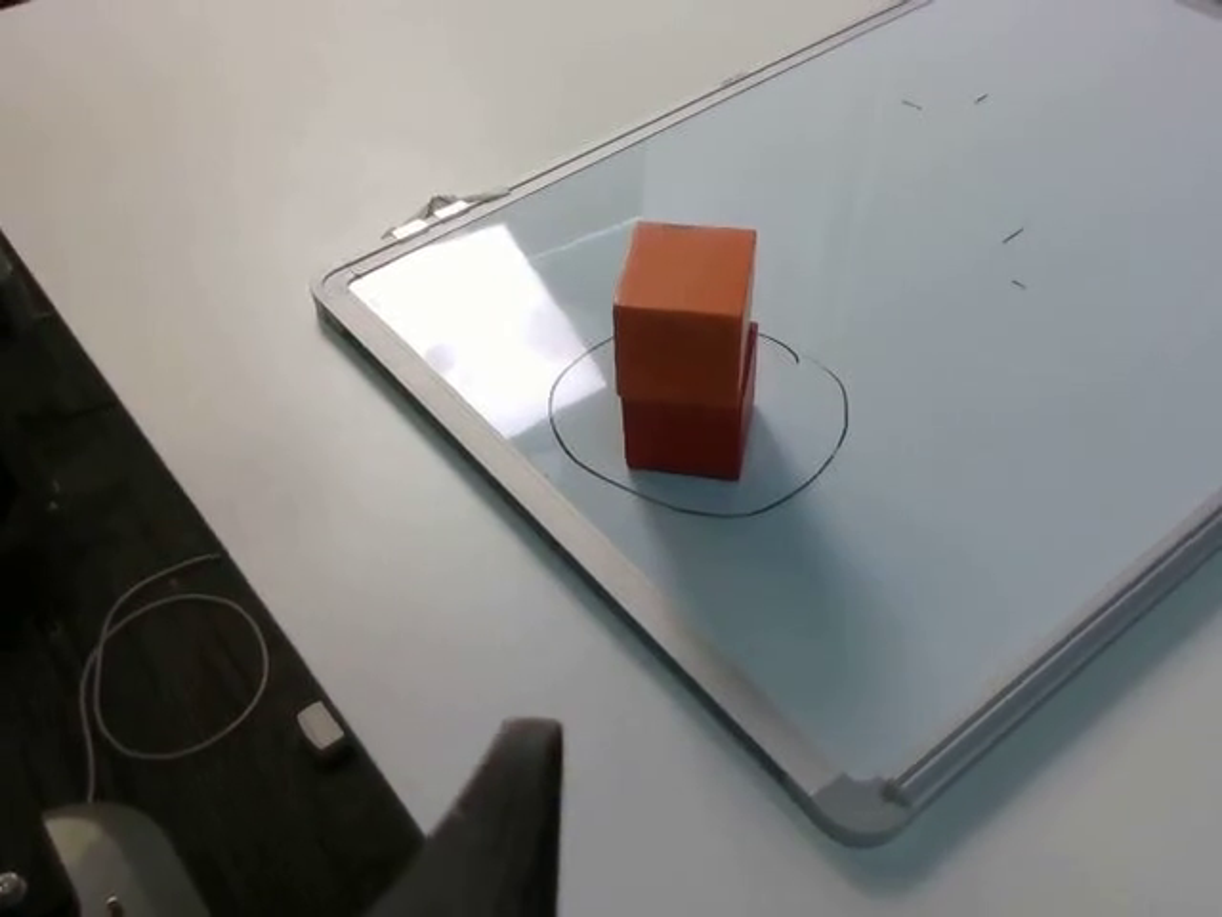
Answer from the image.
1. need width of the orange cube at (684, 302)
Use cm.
roughly 4.9 centimeters
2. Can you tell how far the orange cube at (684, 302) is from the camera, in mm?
Approximately 428 millimeters.
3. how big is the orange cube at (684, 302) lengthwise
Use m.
Looks like 0.069 meters.
